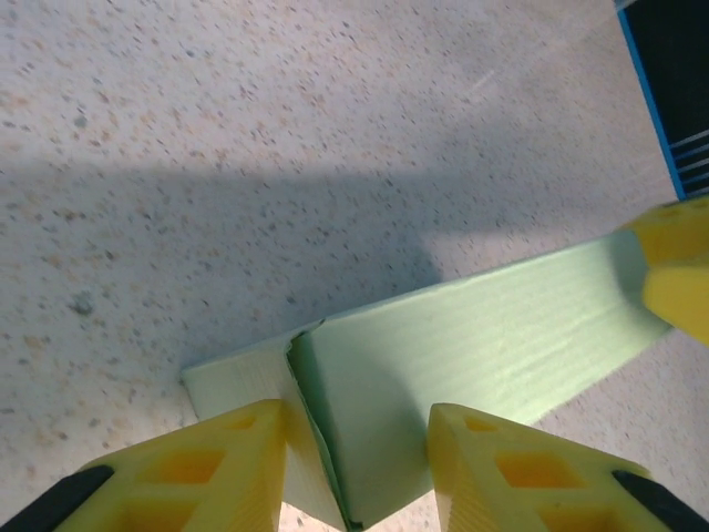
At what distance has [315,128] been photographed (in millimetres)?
233

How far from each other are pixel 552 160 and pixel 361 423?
14.19 inches

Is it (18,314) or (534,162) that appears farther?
(534,162)

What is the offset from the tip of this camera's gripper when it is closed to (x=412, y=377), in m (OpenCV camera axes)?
(0.012, -0.009, 0.003)

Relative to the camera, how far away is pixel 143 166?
0.17 m

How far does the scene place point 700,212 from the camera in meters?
0.17

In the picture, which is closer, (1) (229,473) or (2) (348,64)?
(1) (229,473)

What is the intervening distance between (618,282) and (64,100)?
21.8 cm

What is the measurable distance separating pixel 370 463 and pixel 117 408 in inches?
4.21

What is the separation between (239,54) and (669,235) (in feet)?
0.69

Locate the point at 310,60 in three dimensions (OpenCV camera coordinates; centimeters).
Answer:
(-2.5, -11.6, 24.3)

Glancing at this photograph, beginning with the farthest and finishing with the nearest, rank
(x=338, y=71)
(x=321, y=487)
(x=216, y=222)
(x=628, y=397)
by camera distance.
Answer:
(x=628, y=397) > (x=338, y=71) > (x=216, y=222) > (x=321, y=487)

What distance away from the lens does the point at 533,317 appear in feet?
0.41

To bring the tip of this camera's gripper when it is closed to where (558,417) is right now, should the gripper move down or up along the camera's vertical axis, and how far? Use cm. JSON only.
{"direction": "down", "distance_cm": 6.9}

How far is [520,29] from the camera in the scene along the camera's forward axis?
40.8 cm

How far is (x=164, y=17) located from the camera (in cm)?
19.8

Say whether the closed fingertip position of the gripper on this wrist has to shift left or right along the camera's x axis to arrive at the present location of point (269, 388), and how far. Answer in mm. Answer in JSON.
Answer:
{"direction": "left", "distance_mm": 20}

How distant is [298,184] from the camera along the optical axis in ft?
0.71

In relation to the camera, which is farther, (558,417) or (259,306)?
(558,417)

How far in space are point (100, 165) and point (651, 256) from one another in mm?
223

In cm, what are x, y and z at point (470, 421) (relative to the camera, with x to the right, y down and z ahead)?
(2.1, 2.9, 8.0)

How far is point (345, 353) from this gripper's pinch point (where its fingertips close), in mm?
18

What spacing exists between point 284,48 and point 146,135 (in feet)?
0.32

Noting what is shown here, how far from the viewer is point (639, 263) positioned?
0.549ft

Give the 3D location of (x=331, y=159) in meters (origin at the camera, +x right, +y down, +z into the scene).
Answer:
(-0.012, -0.057, 0.234)

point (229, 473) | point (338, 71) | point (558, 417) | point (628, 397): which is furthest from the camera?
point (628, 397)

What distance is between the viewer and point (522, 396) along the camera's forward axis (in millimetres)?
114
